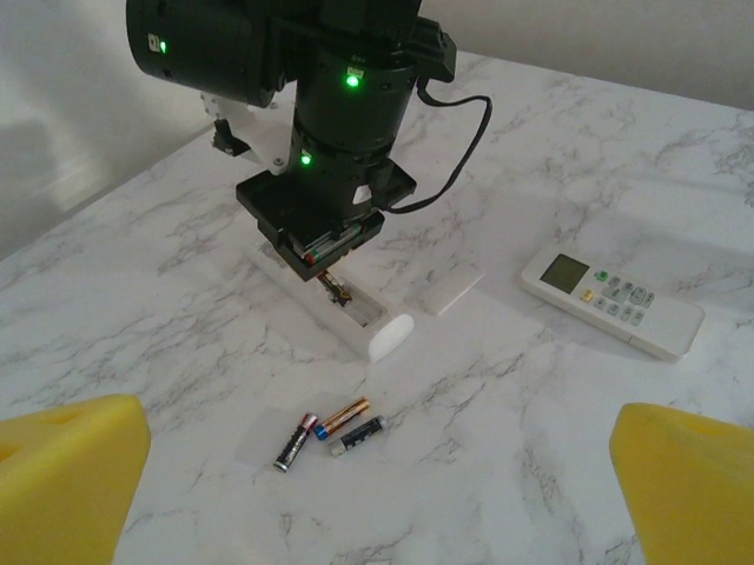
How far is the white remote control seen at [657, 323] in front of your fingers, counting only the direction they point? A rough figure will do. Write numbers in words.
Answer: Twenty-one centimetres
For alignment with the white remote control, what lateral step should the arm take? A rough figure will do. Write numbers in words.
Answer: Twenty centimetres right
